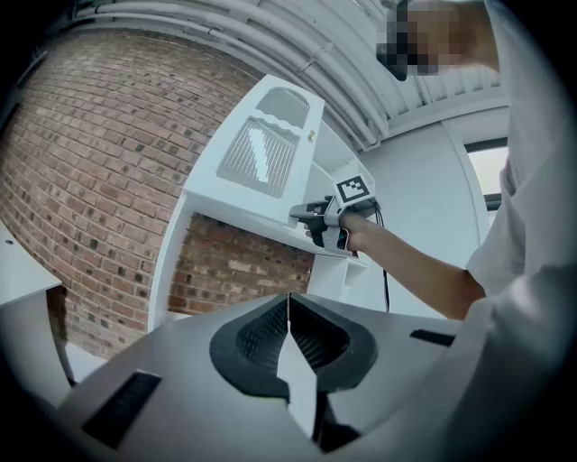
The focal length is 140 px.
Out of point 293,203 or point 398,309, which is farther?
point 398,309

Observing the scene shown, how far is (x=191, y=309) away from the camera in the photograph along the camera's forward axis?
1.626 ft

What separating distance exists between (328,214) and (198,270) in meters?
0.593

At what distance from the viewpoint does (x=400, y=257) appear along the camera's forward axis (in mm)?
202

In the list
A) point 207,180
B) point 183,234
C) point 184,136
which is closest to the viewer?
point 207,180

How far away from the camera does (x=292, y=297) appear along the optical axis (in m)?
0.095

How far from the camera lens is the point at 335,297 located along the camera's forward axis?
0.618 meters

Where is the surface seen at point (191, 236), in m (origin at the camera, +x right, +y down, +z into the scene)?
(-0.418, 0.039, 0.524)

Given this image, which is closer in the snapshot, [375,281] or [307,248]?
[307,248]

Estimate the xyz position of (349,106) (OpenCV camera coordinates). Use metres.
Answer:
(0.546, -1.067, 0.900)

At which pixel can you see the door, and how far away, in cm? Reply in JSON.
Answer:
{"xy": [270, 149], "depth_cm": 39.5}

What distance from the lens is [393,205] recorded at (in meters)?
1.057

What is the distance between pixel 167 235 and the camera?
0.831ft

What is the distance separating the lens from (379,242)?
0.727ft

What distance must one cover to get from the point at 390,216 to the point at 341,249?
1173 millimetres

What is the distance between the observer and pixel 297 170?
398mm

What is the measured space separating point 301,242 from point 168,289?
0.548 meters

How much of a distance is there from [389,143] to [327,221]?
175.9 centimetres
